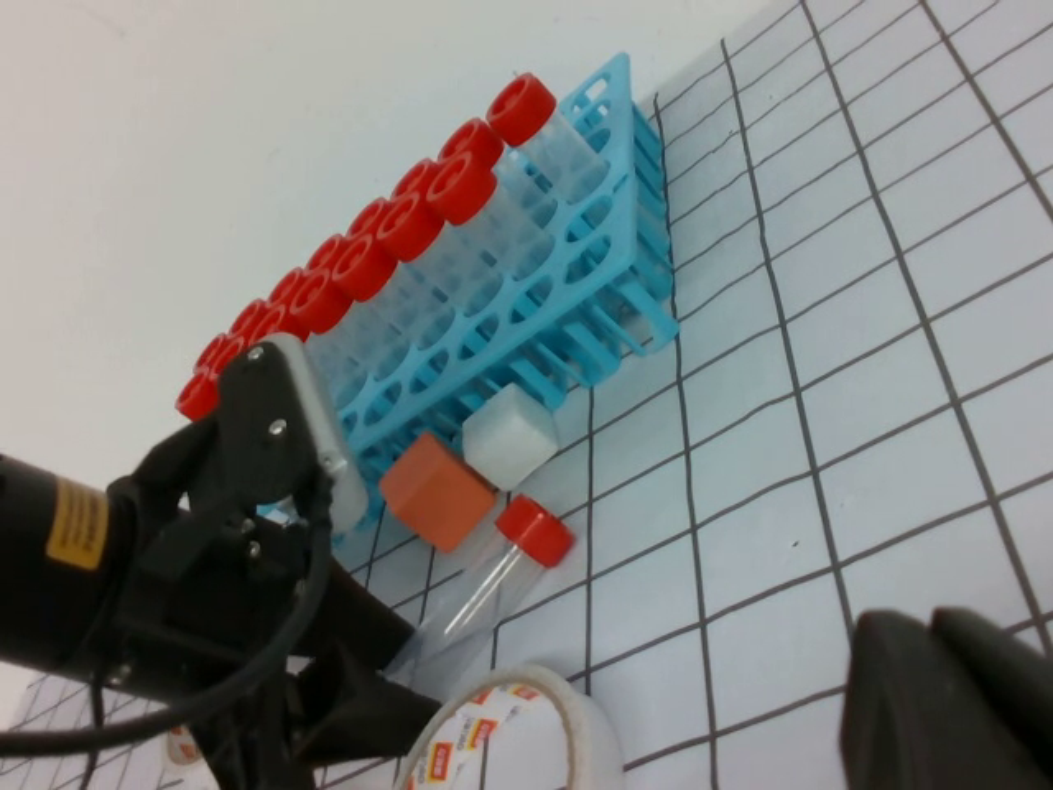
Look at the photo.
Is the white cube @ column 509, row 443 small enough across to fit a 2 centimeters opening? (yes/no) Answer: No.
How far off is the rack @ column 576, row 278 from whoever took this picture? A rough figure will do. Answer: Roughly 44 centimeters.
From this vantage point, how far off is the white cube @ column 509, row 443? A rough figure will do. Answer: Roughly 44 centimeters.
